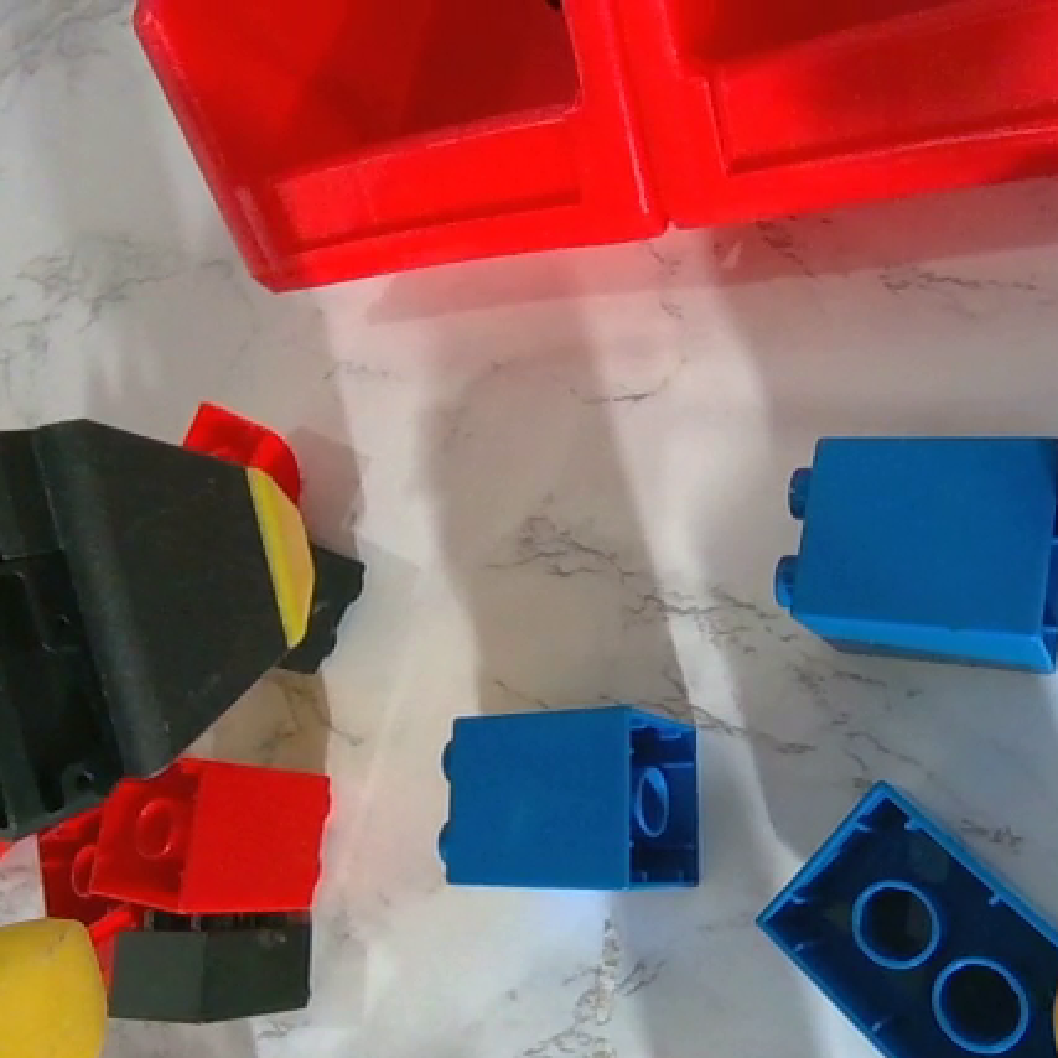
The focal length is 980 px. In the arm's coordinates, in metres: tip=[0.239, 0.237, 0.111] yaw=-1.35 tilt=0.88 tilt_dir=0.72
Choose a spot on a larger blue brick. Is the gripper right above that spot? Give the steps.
Larger blue brick: pixel (918, 942)
Spot straight below the gripper: (821, 954)
Error right in the image ~ 0.015 m
Error up in the image ~ 0.002 m
Image right, in the arm's axes = (cos(yaw), sin(yaw)) = (cos(-1.35), sin(-1.35)) = (0.219, -0.976)
Image up, in the arm's axes = (-sin(yaw), cos(yaw)) = (0.976, 0.219)
Move = error right * image right + error up * image up = 0.015 * (0.219, -0.976) + 0.002 * (0.976, 0.219) = (0.005, -0.014) m
New position = tip + move = (0.239, 0.237) + (0.005, -0.014) = (0.244, 0.223) m
Distance to move = sqrt(0.005**2 + (-0.014)**2) = 0.015 m
Lined up (within 0.02 m)? 0.015 < 0.02, so yes
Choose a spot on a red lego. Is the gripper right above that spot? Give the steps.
Red lego: pixel (209, 836)
Spot straight below the gripper: (821, 954)
Error right in the image ~ -0.123 m
Error up in the image ~ 0.022 m
Image right, in the arm's axes = (cos(yaw), sin(yaw)) = (cos(-1.35), sin(-1.35)) = (0.219, -0.976)
Image up, in the arm's axes = (-sin(yaw), cos(yaw)) = (0.976, 0.219)
Move = error right * image right + error up * image up = -0.123 * (0.219, -0.976) + 0.022 * (0.976, 0.219) = (-0.005, 0.125) m
New position = tip + move = (0.239, 0.237) + (-0.005, 0.125) = (0.234, 0.362) m
Distance to move = sqrt((-0.005)**2 + 0.125**2) = 0.125 m
Lined up (within 0.02 m)? 0.125 >= 0.02, so no
